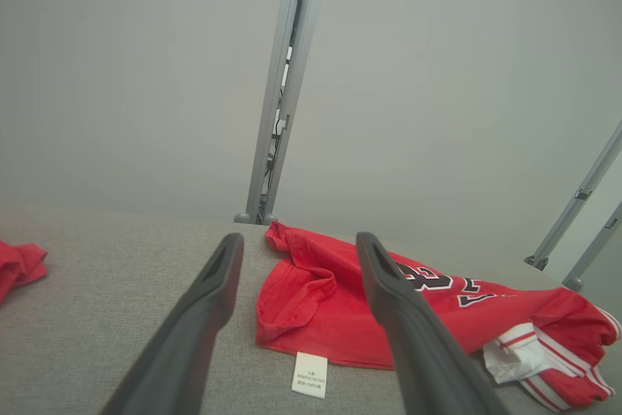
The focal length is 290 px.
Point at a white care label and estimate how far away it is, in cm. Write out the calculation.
Pixel: (311, 368)
Edges: (293, 372), (325, 377)
Span in pixels = √((325 − 293)² + (377 − 372)²) = 32 px
Actual span ≈ 2.5 cm
Distance from the camera = focal length × actual span ÷ span in pixels = 290 × 2.5 ÷ 32 = 22.7 cm
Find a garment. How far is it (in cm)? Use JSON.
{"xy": [316, 319], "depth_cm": 26.3}
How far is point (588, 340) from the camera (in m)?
0.276
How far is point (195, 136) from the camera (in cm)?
62.6
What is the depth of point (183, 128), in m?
0.614
